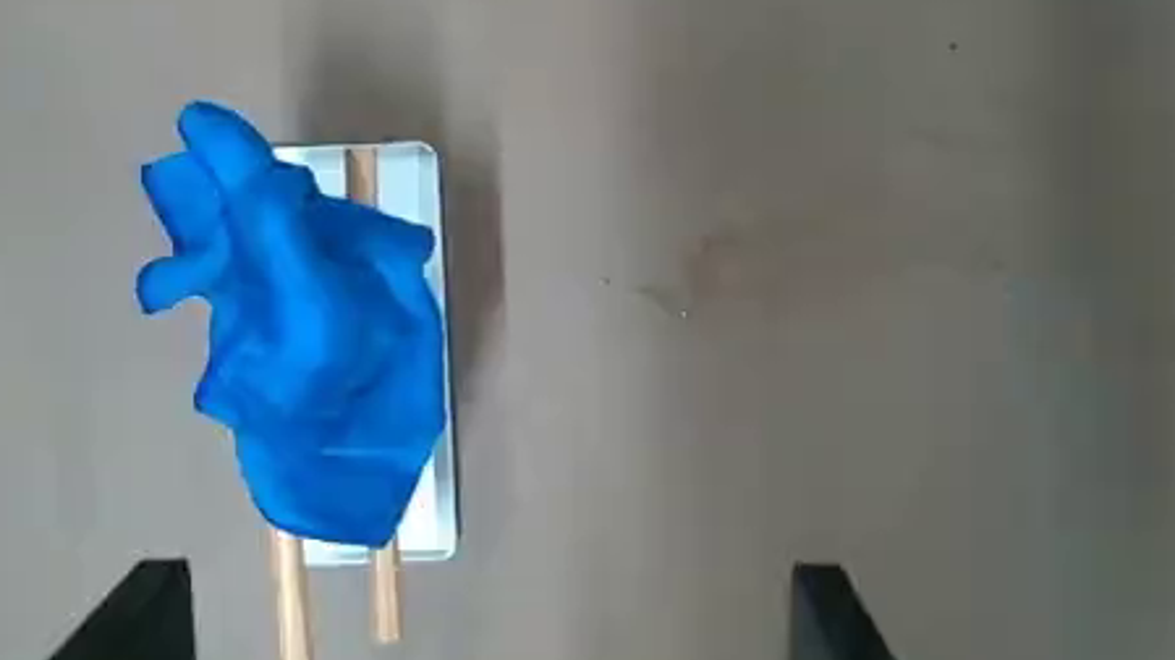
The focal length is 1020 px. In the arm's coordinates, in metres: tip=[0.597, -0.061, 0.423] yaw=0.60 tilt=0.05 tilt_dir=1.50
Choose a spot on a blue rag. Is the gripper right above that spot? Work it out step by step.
Blue rag: pixel (304, 328)
Going straight down, the gripper lands at: (524, 277)
Gap right in the picture: about -0.085 m
Gap up in the picture: about 0.000 m
Picture right, in the arm's axes = (cos(yaw), sin(yaw)) = (cos(0.60), sin(0.60)) = (0.825, 0.565)
Picture up, in the arm's axes = (-sin(yaw), cos(yaw)) = (-0.565, 0.825)
Move = gap right * picture right + gap up * picture up = -0.085 * (0.825, 0.565) + 0.000 * (-0.565, 0.825) = (-0.070, -0.048) m
Goal = tip + move = (0.597, -0.061) + (-0.070, -0.048) = (0.527, -0.109) m
Length of the move = sqrt((-0.070)^2 + (-0.048)^2) = 0.085 m
Lined up (within 0.02 m)? 0.085 >= 0.02, so no
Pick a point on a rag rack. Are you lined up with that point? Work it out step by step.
Rag rack: pixel (388, 598)
Going straight down, the gripper lands at: (524, 277)
Gap right in the picture: about -0.075 m
Gap up in the picture: about -0.170 m
Picture right, in the arm's axes = (cos(yaw), sin(yaw)) = (cos(0.60), sin(0.60)) = (0.825, 0.565)
Picture up, in the arm's axes = (-sin(yaw), cos(yaw)) = (-0.565, 0.825)
Move = gap right * picture right + gap up * picture up = -0.075 * (0.825, 0.565) + (-0.170) * (-0.565, 0.825) = (0.034, -0.183) m
Goal = tip + move = (0.597, -0.061) + (0.034, -0.183) = (0.631, -0.244) m
Length of the move = sqrt(0.034^2 + (-0.183)^2) = 0.186 m
Lined up (within 0.02 m)? 0.186 >= 0.02, so no
